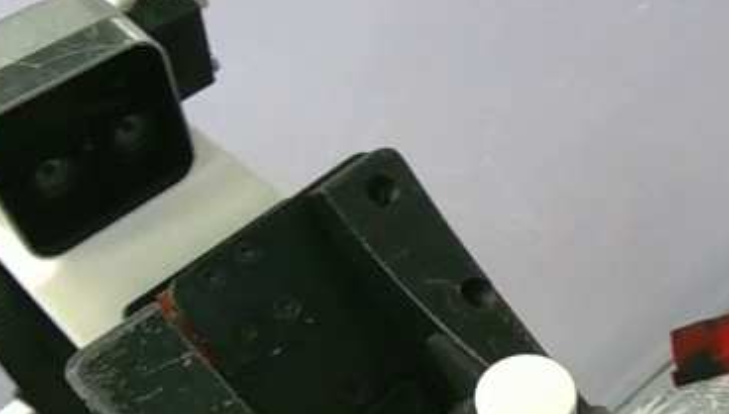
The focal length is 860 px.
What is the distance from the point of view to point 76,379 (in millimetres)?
173

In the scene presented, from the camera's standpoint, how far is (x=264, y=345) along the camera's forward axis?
199mm

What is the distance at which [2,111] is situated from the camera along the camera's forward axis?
0.564ft

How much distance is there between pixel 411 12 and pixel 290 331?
22.76 inches

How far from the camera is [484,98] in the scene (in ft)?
2.53

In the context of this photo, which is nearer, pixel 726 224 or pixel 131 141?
pixel 131 141

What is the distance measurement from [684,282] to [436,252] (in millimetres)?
737

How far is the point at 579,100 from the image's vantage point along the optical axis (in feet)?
2.61

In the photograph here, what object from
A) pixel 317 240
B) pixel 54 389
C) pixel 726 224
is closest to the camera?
pixel 317 240

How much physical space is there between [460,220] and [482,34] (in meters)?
0.16

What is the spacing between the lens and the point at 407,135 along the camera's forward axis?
0.76 meters

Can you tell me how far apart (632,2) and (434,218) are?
66.2 cm

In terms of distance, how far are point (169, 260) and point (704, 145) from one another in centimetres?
74.3

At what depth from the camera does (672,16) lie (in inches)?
31.64

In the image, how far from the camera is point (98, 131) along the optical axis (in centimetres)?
19.0

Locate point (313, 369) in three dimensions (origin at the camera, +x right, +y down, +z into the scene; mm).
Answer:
(-11, 38, 202)

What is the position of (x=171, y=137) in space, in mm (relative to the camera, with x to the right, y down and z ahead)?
(-41, -14, 204)

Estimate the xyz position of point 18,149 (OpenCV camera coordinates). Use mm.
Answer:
(-63, -10, 179)

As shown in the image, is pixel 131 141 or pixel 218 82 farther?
pixel 218 82

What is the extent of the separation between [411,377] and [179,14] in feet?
0.32

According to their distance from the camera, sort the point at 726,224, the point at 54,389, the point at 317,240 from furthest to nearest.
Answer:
1. the point at 726,224
2. the point at 54,389
3. the point at 317,240

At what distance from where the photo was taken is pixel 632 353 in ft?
2.82
